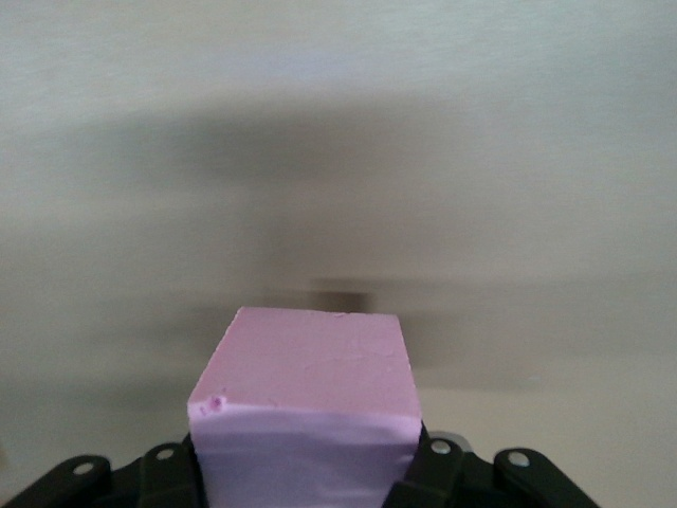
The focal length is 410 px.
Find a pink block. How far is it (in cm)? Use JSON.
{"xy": [304, 407], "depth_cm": 10.3}
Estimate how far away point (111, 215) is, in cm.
18.5
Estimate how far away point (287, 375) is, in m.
0.115
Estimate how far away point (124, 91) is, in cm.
16.3
